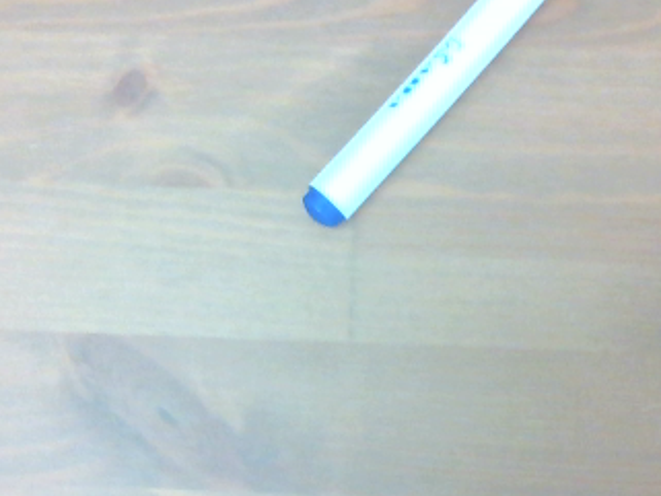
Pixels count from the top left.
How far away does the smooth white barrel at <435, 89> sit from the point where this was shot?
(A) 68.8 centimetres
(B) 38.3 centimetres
B
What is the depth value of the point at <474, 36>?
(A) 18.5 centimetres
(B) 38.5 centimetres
B
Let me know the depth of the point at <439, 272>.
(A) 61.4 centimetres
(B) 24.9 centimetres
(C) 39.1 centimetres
C
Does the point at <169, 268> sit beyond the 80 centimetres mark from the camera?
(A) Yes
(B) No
B
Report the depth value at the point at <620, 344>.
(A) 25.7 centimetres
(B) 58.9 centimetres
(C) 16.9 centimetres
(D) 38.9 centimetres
D
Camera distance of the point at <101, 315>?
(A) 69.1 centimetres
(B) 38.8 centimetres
B
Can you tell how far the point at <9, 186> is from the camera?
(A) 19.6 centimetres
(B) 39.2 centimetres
B
